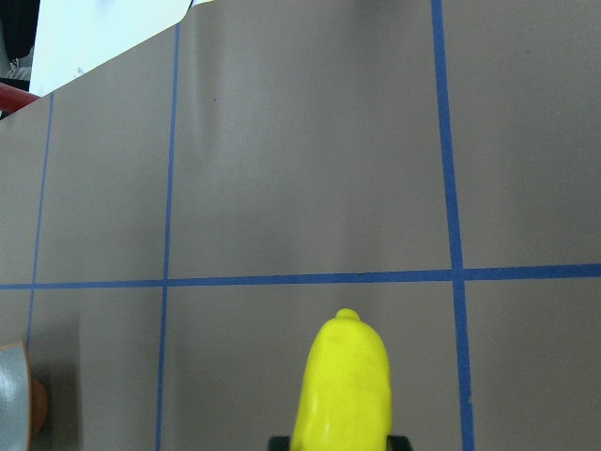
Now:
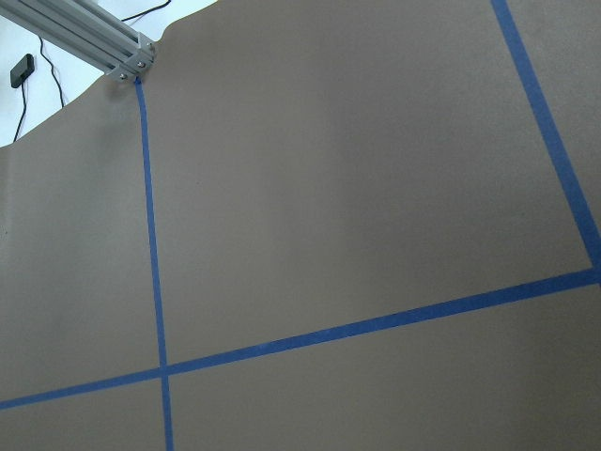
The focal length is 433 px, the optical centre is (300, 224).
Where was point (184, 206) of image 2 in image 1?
[502, 81]
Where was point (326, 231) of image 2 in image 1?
out of view
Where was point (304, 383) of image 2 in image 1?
out of view
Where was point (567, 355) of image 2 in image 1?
out of view
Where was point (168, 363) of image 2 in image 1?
[465, 266]
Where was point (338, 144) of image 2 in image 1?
out of view
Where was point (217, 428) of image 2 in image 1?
[542, 351]
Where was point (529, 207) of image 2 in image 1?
out of view
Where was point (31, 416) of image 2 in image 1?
[250, 297]
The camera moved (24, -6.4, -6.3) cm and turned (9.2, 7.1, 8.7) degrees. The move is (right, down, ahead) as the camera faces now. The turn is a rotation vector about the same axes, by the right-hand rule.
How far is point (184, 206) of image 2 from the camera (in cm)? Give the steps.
In image 1: (502, 81)
Lens distortion: small
Corrected for the turn = (502, 81) rotated by (-9.2, -7.1, -8.7) degrees = (417, 137)
Disparity in x = 417 − 184 = 233 px
Pixels from centre = 417 − 300 = 117 px
Depth = (focal length × move right − pixels from centre × move ahead) ÷ disparity = (433 × 24 − 117 × (-6.3)) ÷ 233 = (10392 − (-737.1)) ÷ 233 = 11129.1 ÷ 233 = 47.8 cm
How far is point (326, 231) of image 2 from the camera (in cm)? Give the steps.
In image 1: out of view, so can't triangulate
Depth ≈ 38.2 cm
